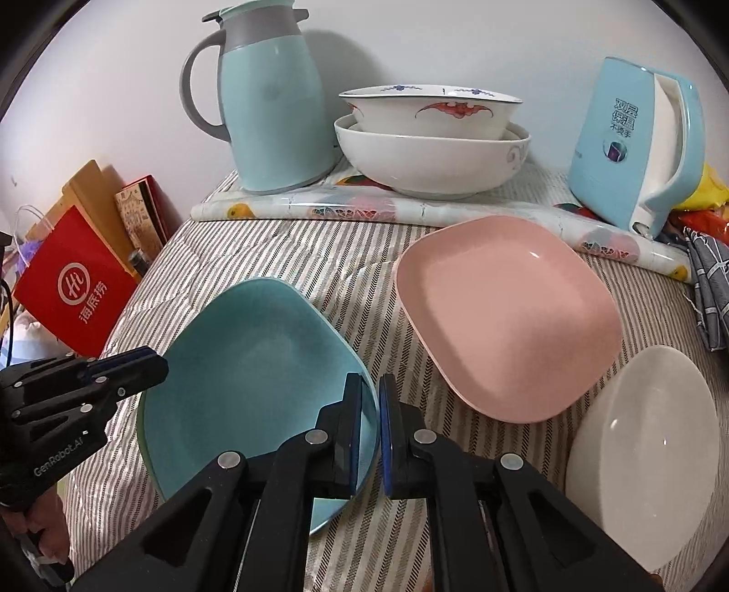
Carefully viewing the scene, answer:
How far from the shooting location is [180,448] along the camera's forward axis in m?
0.129

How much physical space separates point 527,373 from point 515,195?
210mm

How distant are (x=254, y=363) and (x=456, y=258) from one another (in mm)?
159

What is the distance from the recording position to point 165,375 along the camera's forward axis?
133mm

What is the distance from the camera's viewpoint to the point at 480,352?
16.6cm

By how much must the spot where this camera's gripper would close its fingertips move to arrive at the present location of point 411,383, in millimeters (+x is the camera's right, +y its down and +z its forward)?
(23, 7, 31)

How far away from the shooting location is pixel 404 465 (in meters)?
0.069

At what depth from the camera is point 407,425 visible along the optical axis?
8.6cm

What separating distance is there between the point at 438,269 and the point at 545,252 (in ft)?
0.295

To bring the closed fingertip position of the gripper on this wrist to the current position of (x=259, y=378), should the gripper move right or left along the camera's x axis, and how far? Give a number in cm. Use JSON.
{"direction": "left", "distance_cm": 6.7}

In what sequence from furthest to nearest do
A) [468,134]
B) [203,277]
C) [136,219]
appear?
[136,219]
[203,277]
[468,134]

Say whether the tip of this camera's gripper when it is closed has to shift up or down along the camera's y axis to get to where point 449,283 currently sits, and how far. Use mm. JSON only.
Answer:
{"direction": "up", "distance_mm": 56}

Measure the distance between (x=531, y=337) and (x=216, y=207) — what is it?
0.331 meters

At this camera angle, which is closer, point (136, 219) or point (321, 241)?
point (321, 241)

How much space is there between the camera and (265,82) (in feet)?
0.638

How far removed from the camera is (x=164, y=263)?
0.256 m

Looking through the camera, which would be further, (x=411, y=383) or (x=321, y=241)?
(x=321, y=241)

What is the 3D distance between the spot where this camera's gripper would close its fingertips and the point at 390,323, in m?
0.064

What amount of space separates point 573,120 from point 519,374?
1.193 feet

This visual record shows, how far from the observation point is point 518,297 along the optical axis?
18.6 cm

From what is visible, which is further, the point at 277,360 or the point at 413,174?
the point at 413,174

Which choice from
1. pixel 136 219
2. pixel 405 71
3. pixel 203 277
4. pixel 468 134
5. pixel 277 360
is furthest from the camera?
pixel 136 219

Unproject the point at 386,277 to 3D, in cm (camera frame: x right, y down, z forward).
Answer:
(1.2, -2.4, 20.7)

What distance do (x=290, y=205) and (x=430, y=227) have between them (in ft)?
0.430

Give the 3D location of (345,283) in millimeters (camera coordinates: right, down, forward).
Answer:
(-19, -19, 208)

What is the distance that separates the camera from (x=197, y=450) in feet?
0.437

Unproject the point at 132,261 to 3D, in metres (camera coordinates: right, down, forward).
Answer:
(-0.471, -0.096, 0.400)
